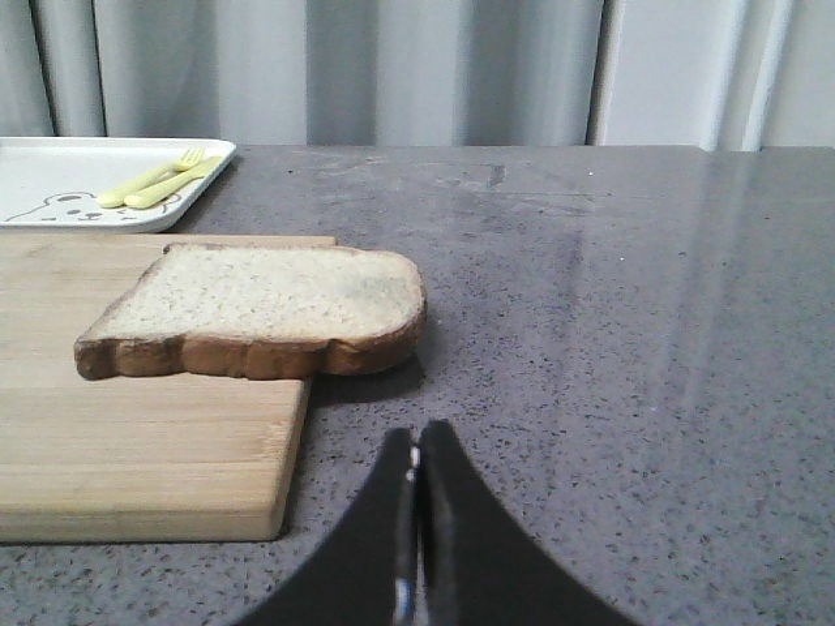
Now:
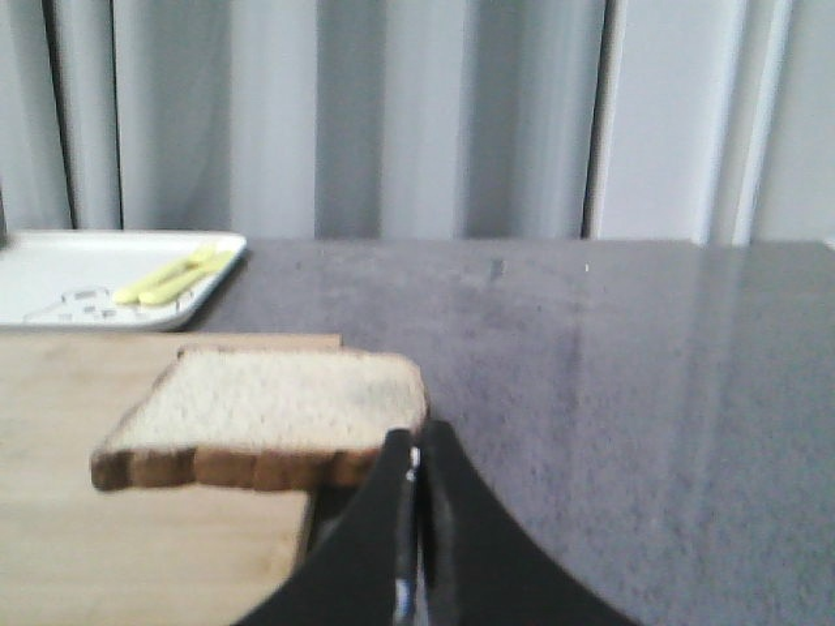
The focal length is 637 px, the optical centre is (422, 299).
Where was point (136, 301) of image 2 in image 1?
[122, 204]
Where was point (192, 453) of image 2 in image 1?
[180, 341]
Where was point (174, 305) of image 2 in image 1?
[161, 208]
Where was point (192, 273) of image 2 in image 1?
[179, 177]
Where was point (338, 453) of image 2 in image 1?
[332, 341]
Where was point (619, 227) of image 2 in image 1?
[624, 135]
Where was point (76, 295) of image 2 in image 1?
[59, 198]
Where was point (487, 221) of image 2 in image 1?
[487, 129]
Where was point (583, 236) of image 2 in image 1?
[588, 144]
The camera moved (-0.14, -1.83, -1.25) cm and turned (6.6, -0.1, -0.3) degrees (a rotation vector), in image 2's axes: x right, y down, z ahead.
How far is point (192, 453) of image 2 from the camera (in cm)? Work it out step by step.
Match in image 1: (180, 341)
Lens distortion: small
With the camera's turn undone = (180, 341) rotated by (-6.6, 0.1, 0.3) degrees = (177, 414)
Parallax in y = 414 - 453 = -39 px
Pixels from centre = 414 - 299 = 115 px
Depth = (focal length * move down - pixels from centre * move ahead) / parallax = (637 * (-1.83) - 115 * (-1.25)) / (-39) = (-1165.71 - (-143.75)) / (-39) = -1021.96 / (-39) = 26.2 cm
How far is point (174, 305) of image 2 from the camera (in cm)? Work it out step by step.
Match in image 1: (161, 208)
Lens distortion: small
With the camera's turn undone = (161, 208) rotated by (-6.6, 0.1, 0.3) degrees = (165, 281)
Parallax in y = 281 - 305 = -24 px
Pixels from centre = 281 - 299 = -18 px
Depth = (focal length * move down - pixels from centre * move ahead) / parallax = (637 * (-1.83) - (-18) * (-1.25)) / (-24) = (-1165.71 - 22.5) / (-24) = -1188.21 / (-24) = 49.5 cm
